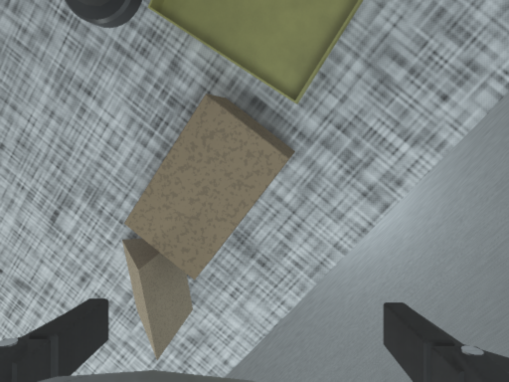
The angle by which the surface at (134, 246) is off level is 90°.
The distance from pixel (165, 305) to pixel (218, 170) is 16.1cm.
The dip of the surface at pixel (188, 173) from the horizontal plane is 0°.
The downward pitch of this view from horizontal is 73°.
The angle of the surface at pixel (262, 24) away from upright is 90°.
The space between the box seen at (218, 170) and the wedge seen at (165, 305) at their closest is 0.9cm.
